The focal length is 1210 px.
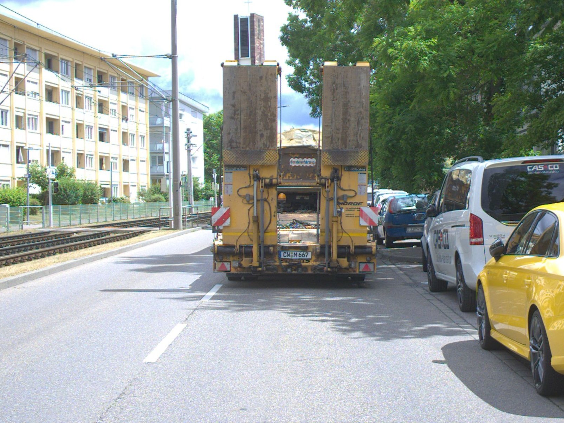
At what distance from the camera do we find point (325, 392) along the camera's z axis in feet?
30.2

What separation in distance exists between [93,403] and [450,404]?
2558 mm

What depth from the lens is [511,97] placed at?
26973 mm

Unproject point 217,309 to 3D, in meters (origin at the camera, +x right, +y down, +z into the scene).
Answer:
(-0.83, 1.25, 15.47)

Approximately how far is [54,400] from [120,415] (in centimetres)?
96

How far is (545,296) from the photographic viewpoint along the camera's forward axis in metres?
8.87

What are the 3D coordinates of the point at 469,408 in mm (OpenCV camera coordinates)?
(1326, 1382, 8522)

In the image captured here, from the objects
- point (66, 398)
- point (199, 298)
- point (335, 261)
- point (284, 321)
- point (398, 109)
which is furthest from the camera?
point (398, 109)

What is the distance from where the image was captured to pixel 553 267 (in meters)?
8.98

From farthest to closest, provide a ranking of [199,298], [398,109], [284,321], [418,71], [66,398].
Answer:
[398,109], [418,71], [199,298], [284,321], [66,398]

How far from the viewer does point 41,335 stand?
498 inches

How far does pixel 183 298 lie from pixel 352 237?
9.12ft

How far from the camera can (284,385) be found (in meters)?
9.40

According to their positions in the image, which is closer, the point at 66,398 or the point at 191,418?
the point at 191,418

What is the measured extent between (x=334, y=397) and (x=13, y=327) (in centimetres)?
556

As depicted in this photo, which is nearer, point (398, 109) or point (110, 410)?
point (110, 410)

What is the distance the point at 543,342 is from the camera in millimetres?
8846

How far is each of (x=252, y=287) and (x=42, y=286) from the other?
3.29 metres

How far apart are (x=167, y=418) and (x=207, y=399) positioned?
2.63 ft

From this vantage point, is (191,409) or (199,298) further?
(199,298)

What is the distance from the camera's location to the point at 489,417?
8.15m

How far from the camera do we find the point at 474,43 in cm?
2304

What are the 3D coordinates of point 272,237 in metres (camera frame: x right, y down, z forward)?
(-0.15, 0.39, 18.01)
